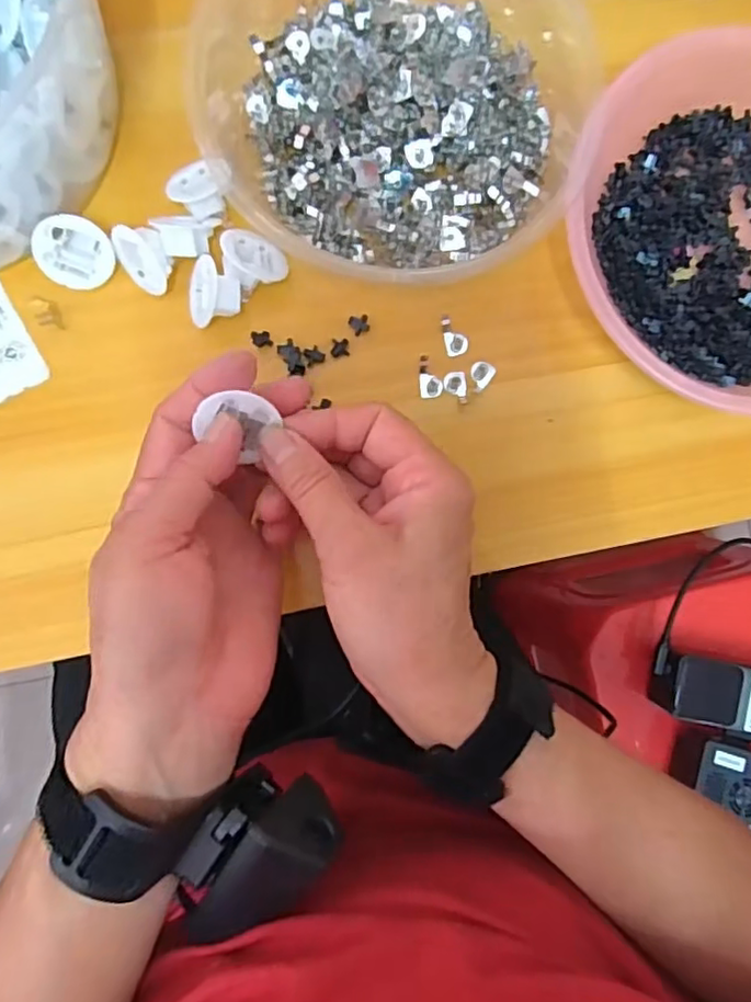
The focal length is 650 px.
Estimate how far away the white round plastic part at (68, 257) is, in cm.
30.4
